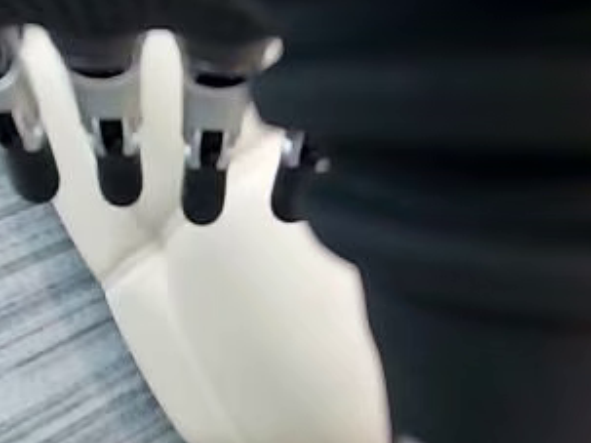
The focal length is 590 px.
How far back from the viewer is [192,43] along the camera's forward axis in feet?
0.356

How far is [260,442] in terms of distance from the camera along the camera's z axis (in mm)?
453

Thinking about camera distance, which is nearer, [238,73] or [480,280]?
[480,280]

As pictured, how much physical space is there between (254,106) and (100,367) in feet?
1.900

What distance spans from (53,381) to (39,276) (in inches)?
4.38

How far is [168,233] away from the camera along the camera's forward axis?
1.494 feet

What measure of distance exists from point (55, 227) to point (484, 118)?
2.020 feet

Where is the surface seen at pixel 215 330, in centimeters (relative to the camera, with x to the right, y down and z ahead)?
(-6.2, 8.4, 44.9)

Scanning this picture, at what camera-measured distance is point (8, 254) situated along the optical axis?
0.567 meters

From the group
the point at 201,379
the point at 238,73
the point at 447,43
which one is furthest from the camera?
the point at 201,379

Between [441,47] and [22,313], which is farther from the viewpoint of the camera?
[22,313]

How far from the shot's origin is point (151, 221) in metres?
0.462

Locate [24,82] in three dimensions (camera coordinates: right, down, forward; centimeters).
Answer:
(-6.4, -3.3, 13.6)

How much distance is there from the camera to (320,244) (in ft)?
0.210

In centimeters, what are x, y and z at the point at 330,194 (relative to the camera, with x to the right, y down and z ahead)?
(0.3, -0.3, 6.1)

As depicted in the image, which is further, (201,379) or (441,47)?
(201,379)

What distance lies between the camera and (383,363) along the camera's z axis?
0.225 feet

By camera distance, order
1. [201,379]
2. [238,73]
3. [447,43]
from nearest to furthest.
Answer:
1. [447,43]
2. [238,73]
3. [201,379]

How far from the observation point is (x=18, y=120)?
0.483 ft

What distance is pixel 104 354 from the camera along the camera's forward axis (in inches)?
23.36

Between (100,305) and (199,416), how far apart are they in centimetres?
18.1

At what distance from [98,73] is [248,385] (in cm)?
33.9

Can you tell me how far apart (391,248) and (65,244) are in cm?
60.3
